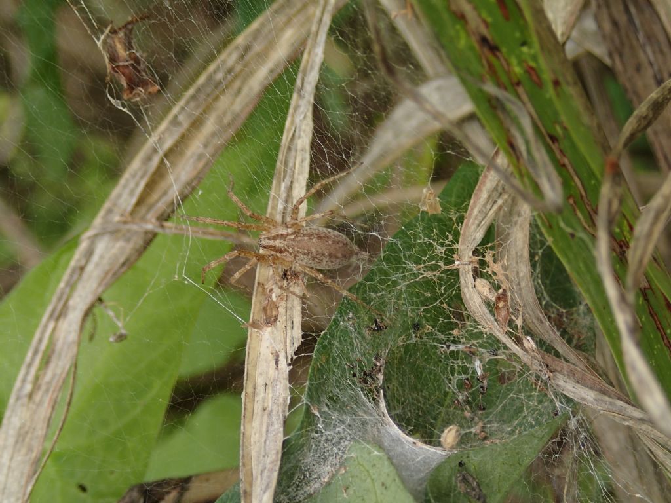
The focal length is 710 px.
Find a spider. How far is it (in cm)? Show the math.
Location: (290, 243)
Opposite edges: (183, 217), (367, 256)
Size in the image = sqrt((367 - 183)**2 + (256 - 217)**2) = 188 px
Actual size ~ 2.1 cm
Depth = focal length * actual size / size in the image = 710 * 2.1 / 188 = 7.9 cm
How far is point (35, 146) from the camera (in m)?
0.08
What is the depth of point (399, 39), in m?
0.08
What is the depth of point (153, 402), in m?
0.07
